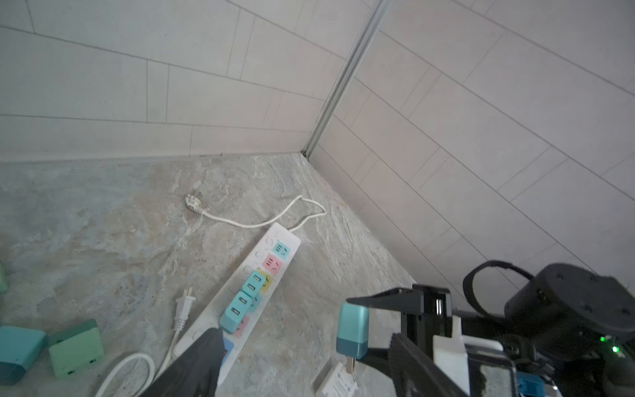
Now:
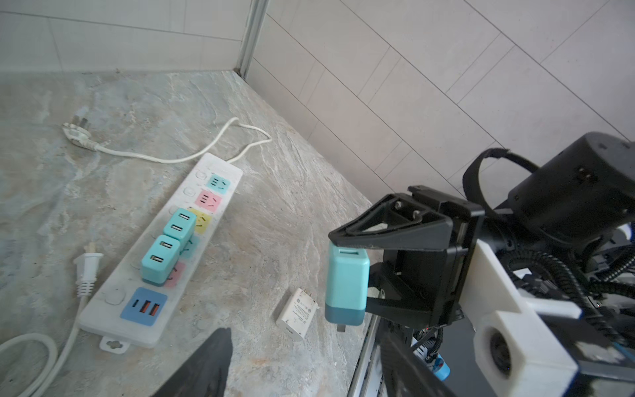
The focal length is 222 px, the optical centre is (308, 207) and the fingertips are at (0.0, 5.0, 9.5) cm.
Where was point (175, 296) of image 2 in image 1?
[239, 345]
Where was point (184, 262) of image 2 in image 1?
[249, 316]
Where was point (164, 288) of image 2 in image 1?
[232, 337]
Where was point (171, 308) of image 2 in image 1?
[235, 356]
